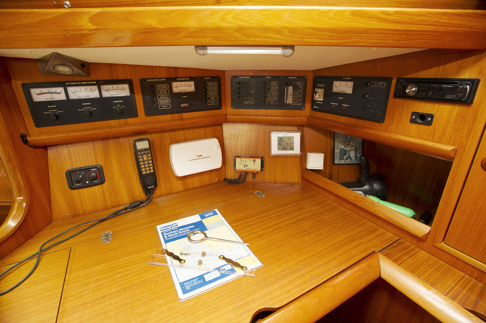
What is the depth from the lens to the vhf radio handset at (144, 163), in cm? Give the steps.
Edge pixels: (140, 138), (151, 192)
Real span across the view ≈ 23.0 cm
Span in pixels = √((151 − 140)² + (192 − 138)²) = 55 px
Focal length ≈ 230 px
Distance = focal length × real span / span in pixels = 230 × 23.0 / 55 = 96.2 cm
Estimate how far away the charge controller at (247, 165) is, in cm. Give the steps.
Edge pixels: (233, 163), (264, 164)
Real span across the view ≈ 15.3 cm
Span in pixels = √((264 − 233)² + (164 − 163)²) = 31 px
Distance = focal length × real span / span in pixels = 230 × 15.3 / 31 = 113.5 cm
